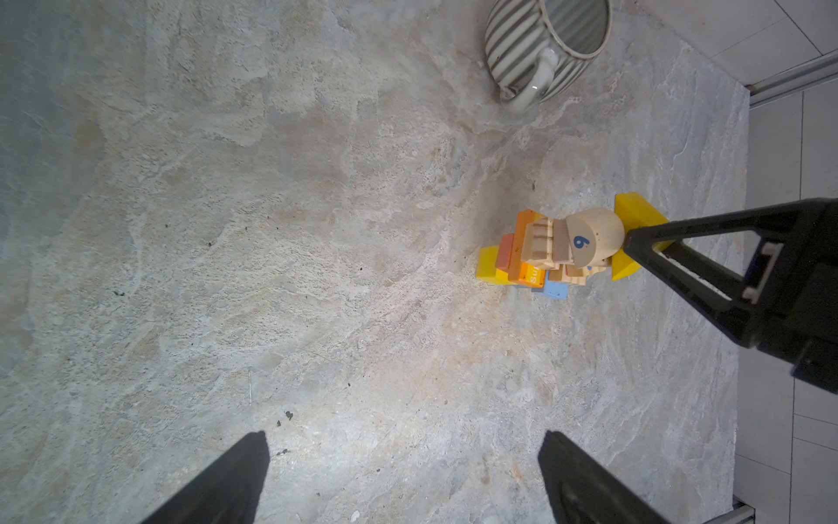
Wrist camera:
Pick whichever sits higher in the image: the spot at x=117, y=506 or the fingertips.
The fingertips are higher in the image.

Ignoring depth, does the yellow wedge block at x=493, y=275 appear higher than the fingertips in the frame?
Yes.

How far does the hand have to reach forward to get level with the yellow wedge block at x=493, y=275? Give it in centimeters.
18.5 cm more.

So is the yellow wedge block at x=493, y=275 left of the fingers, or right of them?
I'd say right.

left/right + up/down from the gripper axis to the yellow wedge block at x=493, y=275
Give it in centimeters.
Move 8.6 cm to the right and 3.3 cm down.

